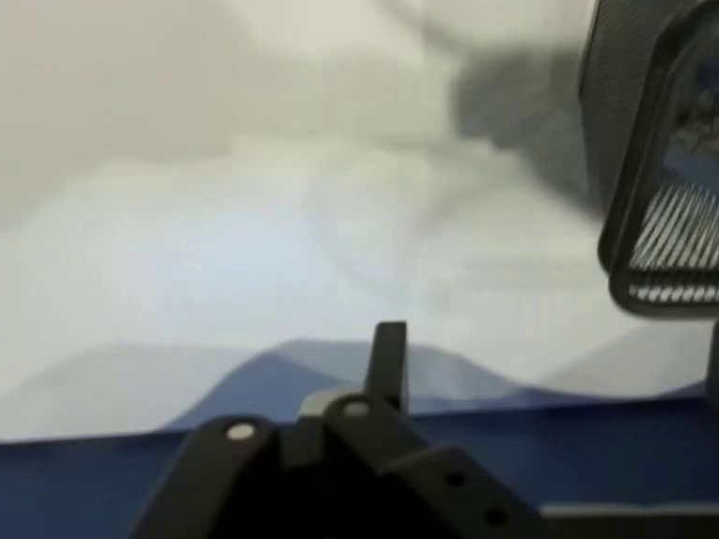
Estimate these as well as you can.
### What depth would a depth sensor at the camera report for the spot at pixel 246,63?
The spot at pixel 246,63 sits 29.0cm from the camera.

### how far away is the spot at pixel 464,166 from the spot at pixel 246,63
Measured in 3D, the distance from the spot at pixel 246,63 to the spot at pixel 464,166 is 10.6cm.

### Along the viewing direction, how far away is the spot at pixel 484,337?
Looking through the camera, the spot at pixel 484,337 is about 39.8cm away.

